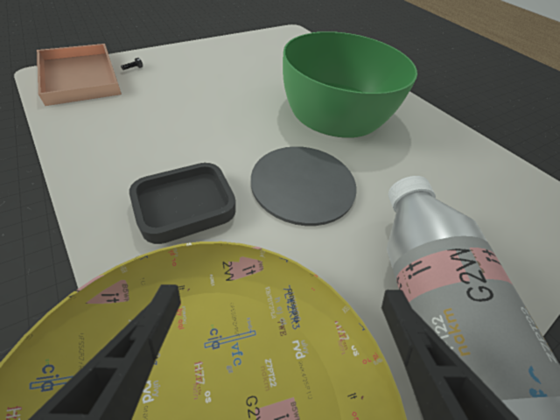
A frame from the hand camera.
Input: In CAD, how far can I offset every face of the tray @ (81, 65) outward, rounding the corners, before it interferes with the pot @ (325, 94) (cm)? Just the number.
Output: 17.6
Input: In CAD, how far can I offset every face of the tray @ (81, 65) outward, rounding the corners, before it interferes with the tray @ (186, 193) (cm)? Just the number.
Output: 15.1
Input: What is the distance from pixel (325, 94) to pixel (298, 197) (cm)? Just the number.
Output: 9.8
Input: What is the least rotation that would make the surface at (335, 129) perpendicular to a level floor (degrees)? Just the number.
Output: 24
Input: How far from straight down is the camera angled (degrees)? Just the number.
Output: 40
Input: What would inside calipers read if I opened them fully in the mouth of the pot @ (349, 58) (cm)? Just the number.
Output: 13.2
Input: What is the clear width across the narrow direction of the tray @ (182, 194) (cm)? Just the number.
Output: 4.8
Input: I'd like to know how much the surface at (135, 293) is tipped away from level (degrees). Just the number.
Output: 29
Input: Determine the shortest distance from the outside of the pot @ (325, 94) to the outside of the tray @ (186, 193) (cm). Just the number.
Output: 10.7
